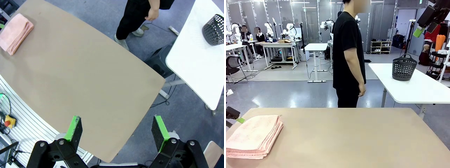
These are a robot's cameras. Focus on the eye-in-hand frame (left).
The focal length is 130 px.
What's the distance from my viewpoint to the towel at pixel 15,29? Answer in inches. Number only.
24.0
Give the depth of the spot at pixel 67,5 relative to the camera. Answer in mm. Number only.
1597
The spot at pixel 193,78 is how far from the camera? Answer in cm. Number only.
75.0
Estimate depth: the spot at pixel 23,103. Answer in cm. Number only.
75.0
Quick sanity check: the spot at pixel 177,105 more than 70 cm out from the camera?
yes
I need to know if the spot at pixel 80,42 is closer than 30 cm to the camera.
no
